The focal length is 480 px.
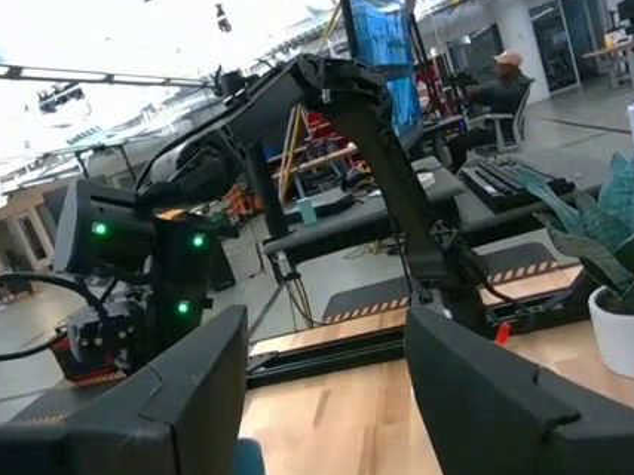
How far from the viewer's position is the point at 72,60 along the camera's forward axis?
14.047 ft

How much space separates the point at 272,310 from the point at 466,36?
10.570 feet

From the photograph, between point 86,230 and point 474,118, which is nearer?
point 86,230

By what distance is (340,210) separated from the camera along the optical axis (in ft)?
3.813

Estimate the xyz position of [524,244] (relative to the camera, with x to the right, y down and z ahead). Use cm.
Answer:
(40.2, 1.3, 96.1)

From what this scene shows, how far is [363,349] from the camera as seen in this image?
741 mm

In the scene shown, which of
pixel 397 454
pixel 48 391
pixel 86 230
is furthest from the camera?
pixel 48 391

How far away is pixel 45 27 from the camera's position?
3.945m

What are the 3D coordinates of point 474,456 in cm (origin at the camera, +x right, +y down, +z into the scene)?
(2.5, 3.5, 7.7)

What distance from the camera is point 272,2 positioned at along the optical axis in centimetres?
453.0

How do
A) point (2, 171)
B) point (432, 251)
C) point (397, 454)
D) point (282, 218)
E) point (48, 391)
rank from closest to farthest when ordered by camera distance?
point (397, 454)
point (432, 251)
point (282, 218)
point (48, 391)
point (2, 171)

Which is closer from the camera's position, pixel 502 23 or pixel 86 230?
pixel 86 230

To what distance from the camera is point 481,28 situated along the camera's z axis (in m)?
4.658

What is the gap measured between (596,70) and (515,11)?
3.183 ft

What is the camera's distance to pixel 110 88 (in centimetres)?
473.9

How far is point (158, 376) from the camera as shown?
7.0 centimetres

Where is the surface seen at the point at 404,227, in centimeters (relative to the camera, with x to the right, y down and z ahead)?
(11.4, -1.2, 64.4)

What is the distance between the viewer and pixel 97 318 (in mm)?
367

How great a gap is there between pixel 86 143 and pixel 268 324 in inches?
116.79

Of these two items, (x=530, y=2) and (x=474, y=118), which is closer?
(x=474, y=118)

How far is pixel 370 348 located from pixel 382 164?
0.964 ft

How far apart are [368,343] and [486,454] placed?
0.702 metres

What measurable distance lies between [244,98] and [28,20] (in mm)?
4401
